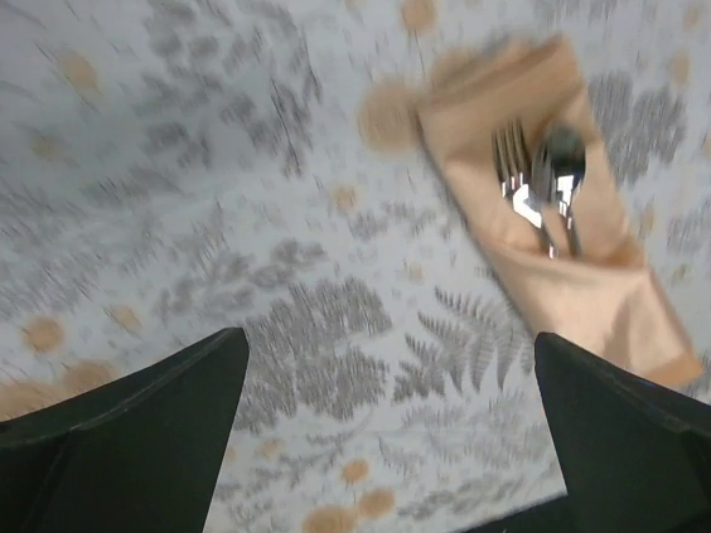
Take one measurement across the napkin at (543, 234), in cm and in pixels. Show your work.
Physical size ≈ 9.1 cm
Opposite edges: (487, 258), (622, 203)
Size in the image = sqrt((622 - 487)^2 + (258 - 203)^2) = 146 px
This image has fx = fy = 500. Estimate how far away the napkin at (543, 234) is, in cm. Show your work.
Distance = focal length * physical size / size in the image = 500 * 9.1 / 146 = 31.2 cm
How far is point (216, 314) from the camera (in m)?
0.298
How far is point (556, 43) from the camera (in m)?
0.262
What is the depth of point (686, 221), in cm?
34.4
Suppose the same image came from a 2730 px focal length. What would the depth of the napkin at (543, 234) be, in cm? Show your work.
Distance = focal length * physical size / size in the image = 2730 * 9.1 / 146 = 170.2 cm
